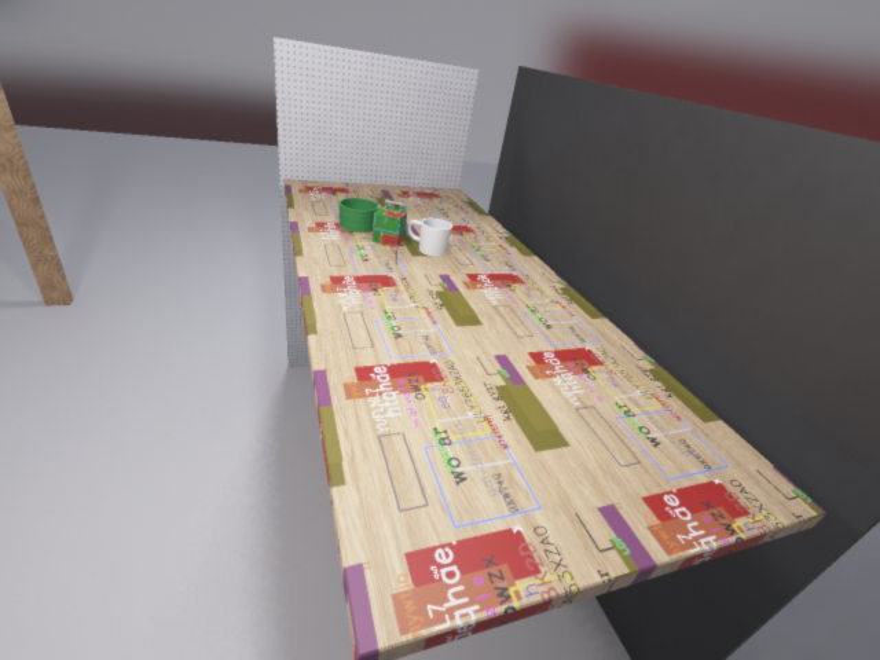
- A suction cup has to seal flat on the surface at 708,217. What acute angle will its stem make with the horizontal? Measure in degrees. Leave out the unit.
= 0
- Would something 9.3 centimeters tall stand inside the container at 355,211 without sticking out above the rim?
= No
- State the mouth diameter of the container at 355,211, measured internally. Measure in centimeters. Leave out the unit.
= 9.2
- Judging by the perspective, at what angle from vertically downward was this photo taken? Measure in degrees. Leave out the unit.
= 58
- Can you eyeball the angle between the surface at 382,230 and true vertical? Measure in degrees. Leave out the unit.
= 0
